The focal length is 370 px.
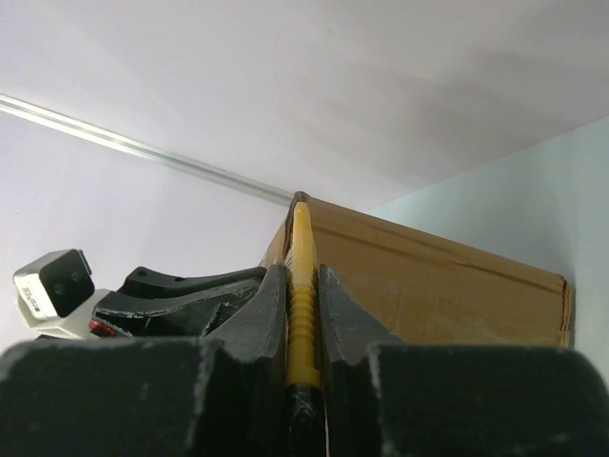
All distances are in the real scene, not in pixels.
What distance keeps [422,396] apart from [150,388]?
23mm

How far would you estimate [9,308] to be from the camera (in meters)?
0.763

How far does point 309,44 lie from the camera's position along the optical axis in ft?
1.007

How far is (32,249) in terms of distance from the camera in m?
0.772

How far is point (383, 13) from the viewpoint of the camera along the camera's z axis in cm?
25.1

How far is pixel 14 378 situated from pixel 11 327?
957mm

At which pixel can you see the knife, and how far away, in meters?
(302, 228), 0.173 meters

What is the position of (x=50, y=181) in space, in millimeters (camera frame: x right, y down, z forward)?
(-547, -105, 780)

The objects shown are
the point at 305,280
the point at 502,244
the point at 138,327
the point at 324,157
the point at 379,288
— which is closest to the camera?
the point at 305,280

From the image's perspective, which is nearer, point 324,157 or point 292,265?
point 292,265

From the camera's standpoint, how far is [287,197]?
873mm

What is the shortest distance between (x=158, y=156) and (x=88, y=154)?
150 millimetres

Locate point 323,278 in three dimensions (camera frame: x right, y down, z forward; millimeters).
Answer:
(5, 16, 125)

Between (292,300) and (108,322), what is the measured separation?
0.210m

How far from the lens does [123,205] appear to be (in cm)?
81.7

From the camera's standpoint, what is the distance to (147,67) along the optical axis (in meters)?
0.433

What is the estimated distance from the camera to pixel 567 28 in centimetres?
21.7

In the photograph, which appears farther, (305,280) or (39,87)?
(39,87)
